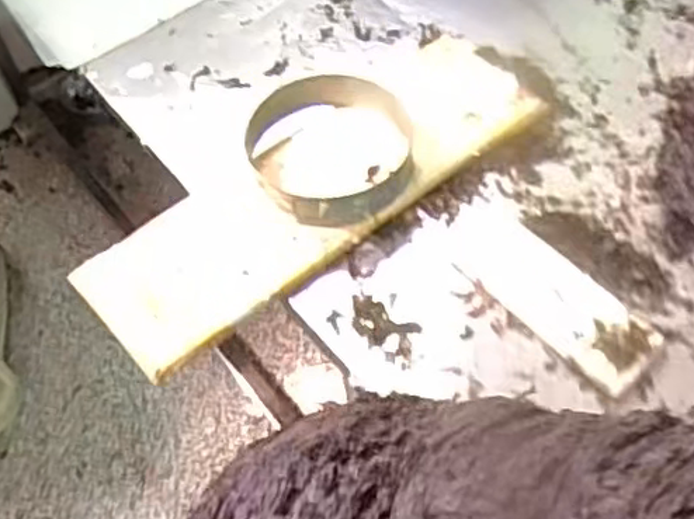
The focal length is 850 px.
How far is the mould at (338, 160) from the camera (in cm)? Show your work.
Edge pixels: (243, 146), (412, 146)
Actual size ≈ 17.5 cm
Apparent size = 412 − 243 = 169 px
Distance = focal length × actual size ÷ apparent size = 850 × 17.5 ÷ 169 = 88.0 cm
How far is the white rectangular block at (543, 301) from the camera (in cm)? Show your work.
Edge pixels: (455, 219), (644, 374)
Actual size ≈ 22.7 cm
Apparent size = √((644 − 455)² + (374 − 219)²) = 244 px
Distance = focal length × actual size ÷ apparent size = 850 × 22.7 ÷ 244 = 79.1 cm
